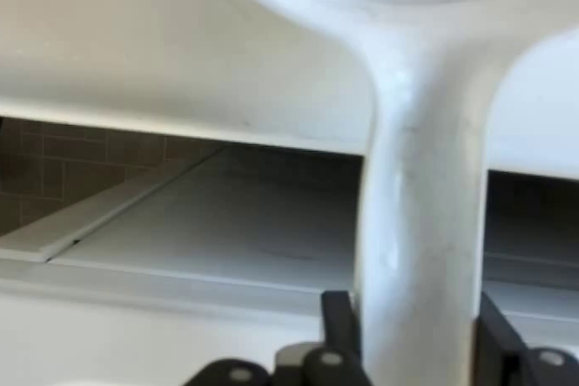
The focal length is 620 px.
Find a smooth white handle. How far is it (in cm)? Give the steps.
Position in the image: (425, 167)
Edge pixels: (357, 246), (481, 260)
Span in the image = √((481 − 357)² + (260 − 246)²) = 125 px
Actual span ≈ 3.2 cm
Distance from the camera = focal length × actual span / span in the image = 620 × 3.2 / 125 = 15.9 cm
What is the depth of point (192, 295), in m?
0.250
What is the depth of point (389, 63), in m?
0.153
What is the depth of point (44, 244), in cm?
29.6
